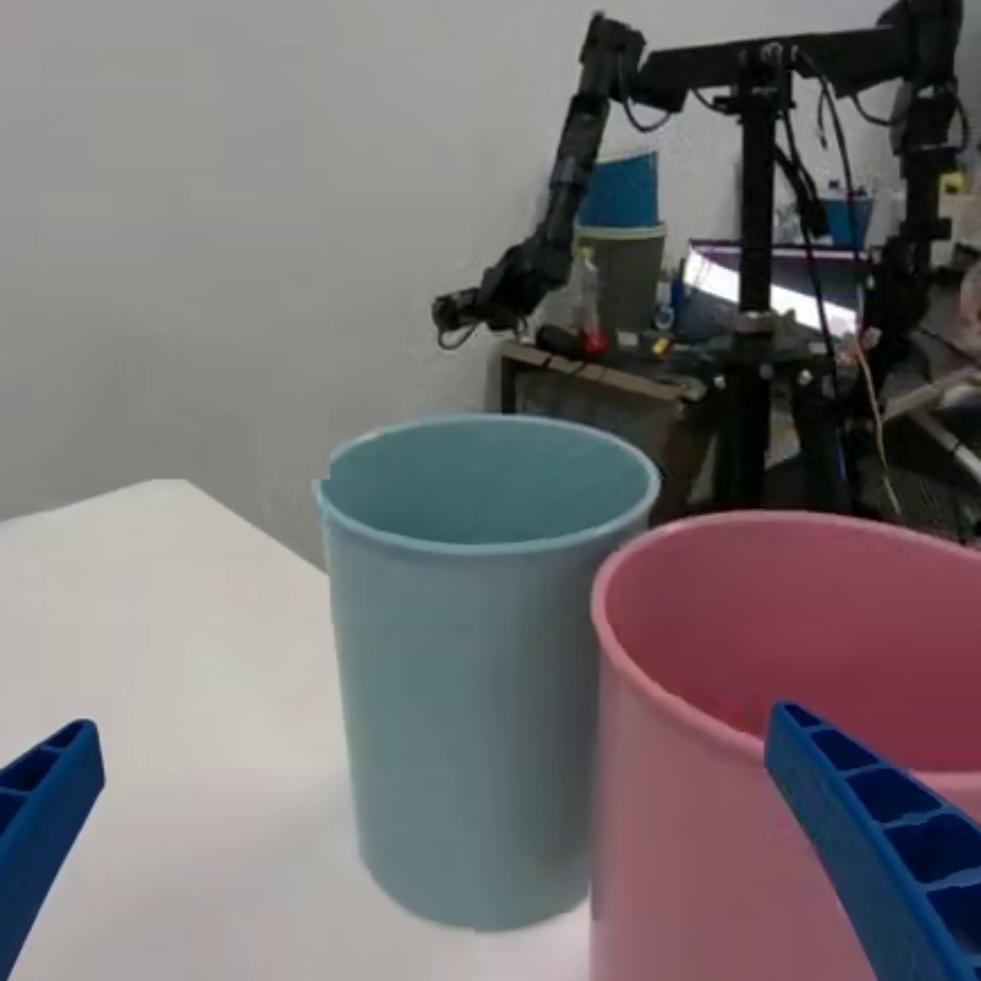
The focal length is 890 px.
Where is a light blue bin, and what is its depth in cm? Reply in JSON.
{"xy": [478, 706], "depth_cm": 39.2}
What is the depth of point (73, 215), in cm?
136.9
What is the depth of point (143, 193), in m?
1.427
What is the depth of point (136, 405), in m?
1.521
